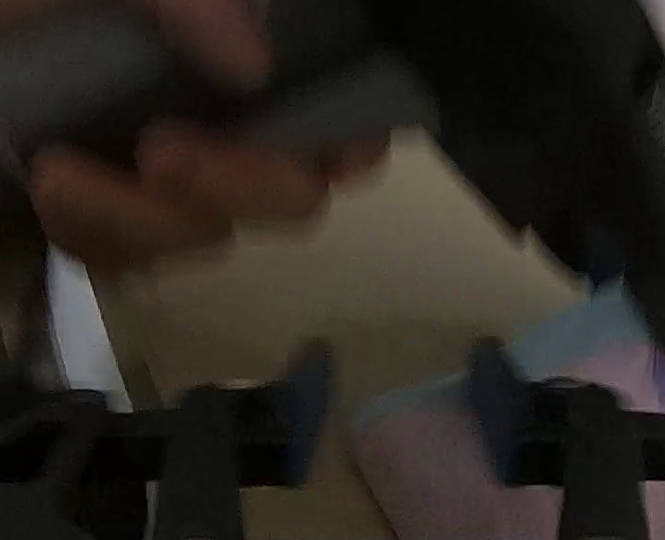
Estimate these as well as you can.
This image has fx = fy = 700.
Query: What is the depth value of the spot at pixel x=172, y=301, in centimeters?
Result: 23.1 cm.
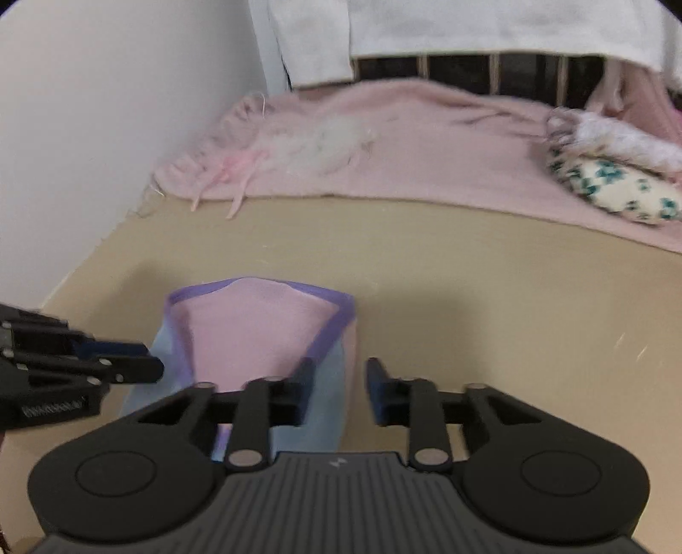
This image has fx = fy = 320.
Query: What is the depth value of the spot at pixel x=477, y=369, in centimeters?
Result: 17.5 cm.
